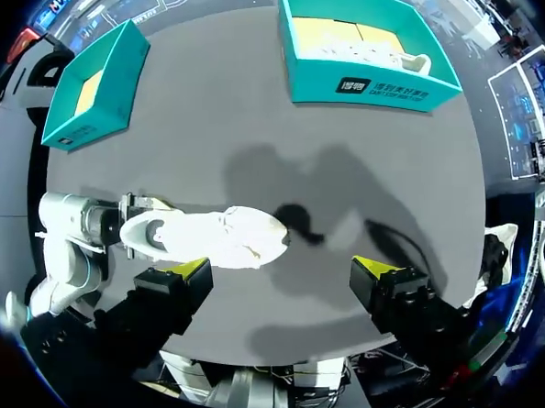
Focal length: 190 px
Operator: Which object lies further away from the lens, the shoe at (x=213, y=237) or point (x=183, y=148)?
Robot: point (x=183, y=148)
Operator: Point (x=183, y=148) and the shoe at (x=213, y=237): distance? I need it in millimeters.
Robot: 200
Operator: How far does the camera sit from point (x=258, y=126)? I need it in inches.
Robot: 14.0
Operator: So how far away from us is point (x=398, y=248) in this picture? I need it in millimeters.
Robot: 351
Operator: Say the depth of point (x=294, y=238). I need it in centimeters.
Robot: 35.8
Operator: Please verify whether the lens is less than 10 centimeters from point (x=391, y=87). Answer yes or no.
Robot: No
